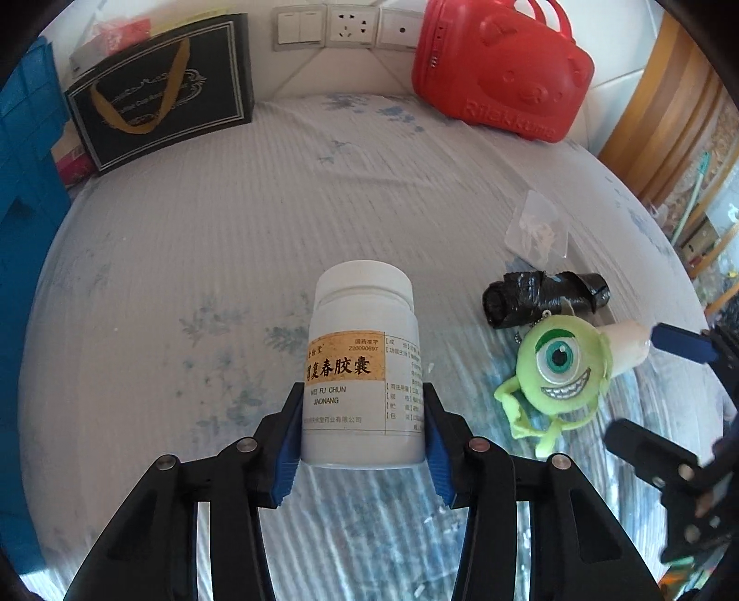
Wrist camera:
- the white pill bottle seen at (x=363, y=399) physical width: 4.1 centimetres
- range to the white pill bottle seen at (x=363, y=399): 8.6 centimetres
